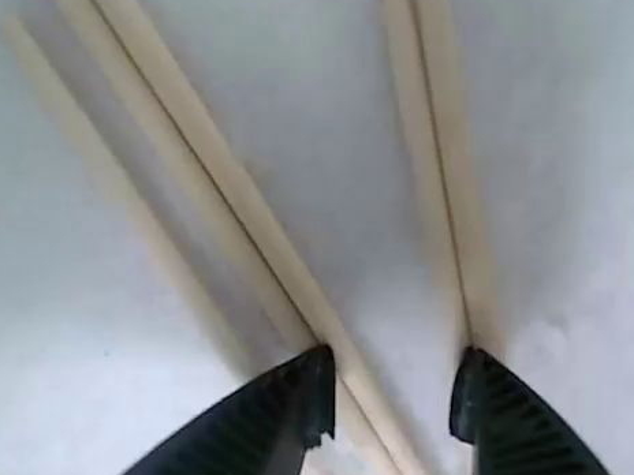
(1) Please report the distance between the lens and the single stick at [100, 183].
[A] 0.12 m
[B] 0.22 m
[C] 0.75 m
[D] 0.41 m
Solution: [A] 0.12 m
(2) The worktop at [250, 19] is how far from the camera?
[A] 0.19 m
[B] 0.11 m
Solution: [B] 0.11 m
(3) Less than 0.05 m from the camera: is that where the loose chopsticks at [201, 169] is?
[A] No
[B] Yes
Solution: [A] No
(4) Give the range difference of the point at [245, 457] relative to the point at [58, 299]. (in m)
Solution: -0.03 m
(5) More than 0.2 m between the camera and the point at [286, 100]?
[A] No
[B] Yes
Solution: [A] No
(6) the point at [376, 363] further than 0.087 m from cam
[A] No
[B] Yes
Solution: [B] Yes
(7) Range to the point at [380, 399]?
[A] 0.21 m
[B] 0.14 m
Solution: [B] 0.14 m
